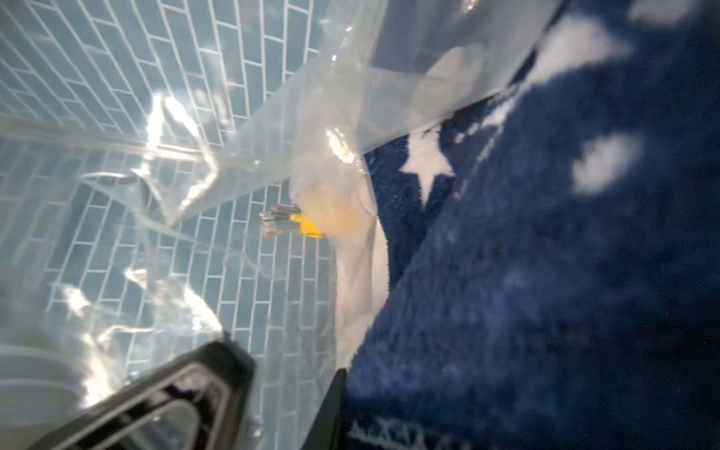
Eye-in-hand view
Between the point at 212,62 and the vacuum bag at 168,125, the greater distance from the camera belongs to the vacuum bag at 168,125.
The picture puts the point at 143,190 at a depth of 26.4 in.
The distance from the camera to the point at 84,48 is 18.9 in.
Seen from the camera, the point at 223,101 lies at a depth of 23.6 in.
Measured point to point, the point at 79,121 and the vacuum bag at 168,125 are 7.9 in apart.
